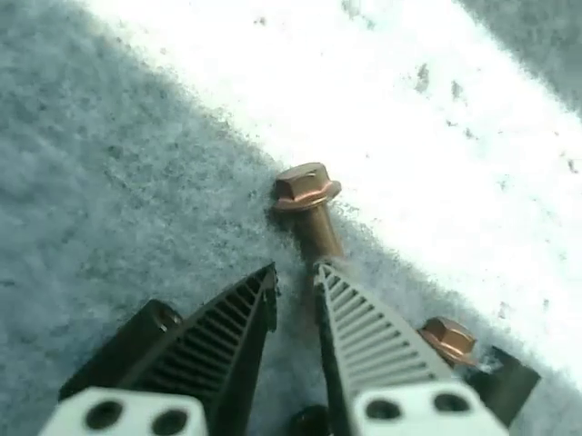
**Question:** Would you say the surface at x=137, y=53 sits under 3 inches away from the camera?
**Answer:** No.

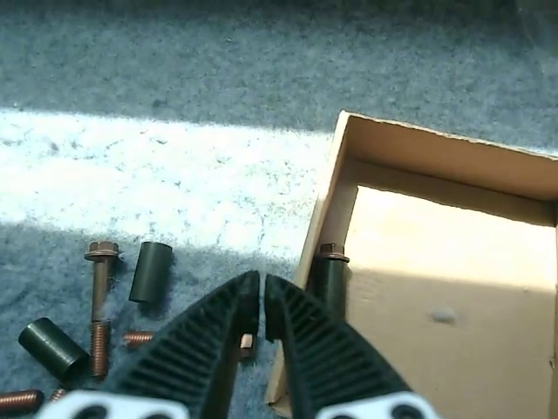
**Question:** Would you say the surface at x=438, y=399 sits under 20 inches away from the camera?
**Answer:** Yes.

